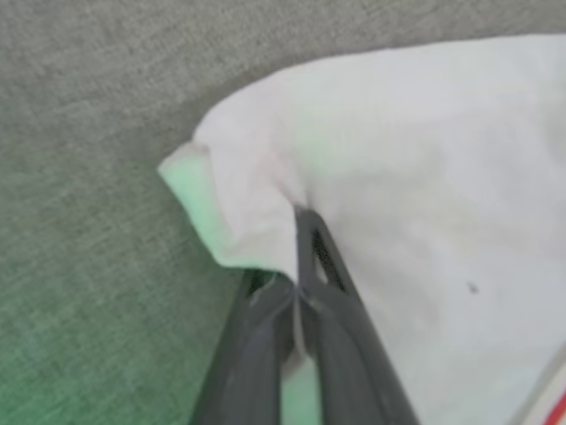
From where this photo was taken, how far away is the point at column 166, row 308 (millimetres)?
Approximately 109 mm.
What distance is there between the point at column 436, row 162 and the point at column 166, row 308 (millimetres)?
About 77 mm.
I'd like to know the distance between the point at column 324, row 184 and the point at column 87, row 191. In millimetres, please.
It comes to 55 mm.
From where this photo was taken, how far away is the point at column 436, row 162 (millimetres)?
It's roughly 120 mm from the lens.
